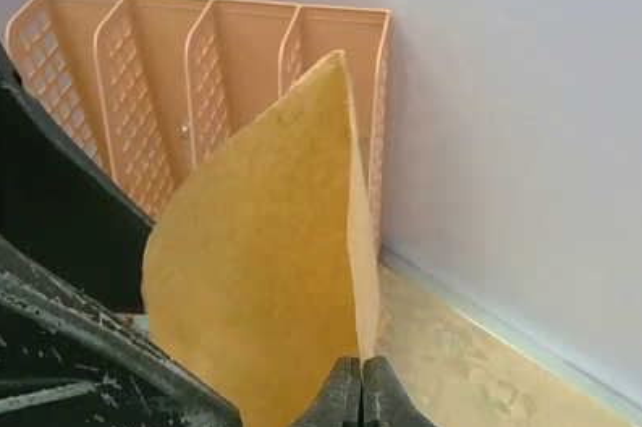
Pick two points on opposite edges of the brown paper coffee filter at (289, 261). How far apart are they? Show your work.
True size ≈ 6.0 cm
Endpoints: (143, 285), (373, 248)
Apparent size = sqrt((373 - 143)^2 + (285 - 248)^2) = 233 px
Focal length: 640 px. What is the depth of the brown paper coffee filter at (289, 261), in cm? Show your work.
Distance = focal length * true size / apparent size = 640 * 6.0 / 233 = 16.5 cm
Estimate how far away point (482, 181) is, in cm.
61.3
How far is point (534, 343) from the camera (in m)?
0.67
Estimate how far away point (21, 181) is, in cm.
17.0
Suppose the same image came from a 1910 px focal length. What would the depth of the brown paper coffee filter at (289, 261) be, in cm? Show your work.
Distance = focal length * true size / apparent size = 1910 * 6.0 / 233 = 49.2 cm
